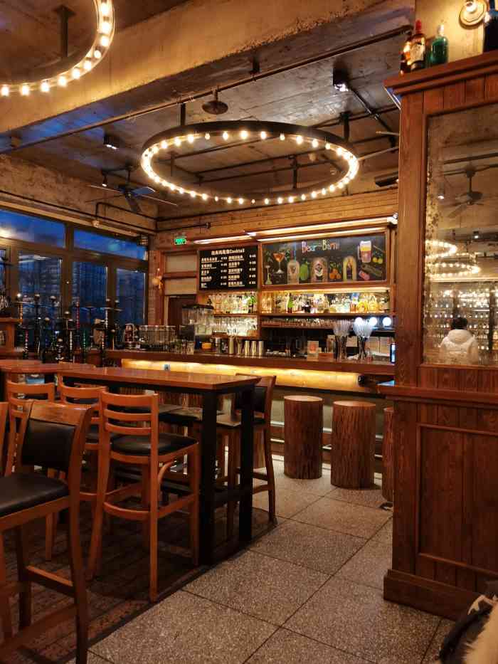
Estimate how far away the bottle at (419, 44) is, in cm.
262.0
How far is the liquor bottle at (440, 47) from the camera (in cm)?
246.6
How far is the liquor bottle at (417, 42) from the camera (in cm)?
262.0
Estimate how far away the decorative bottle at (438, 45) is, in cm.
246.6
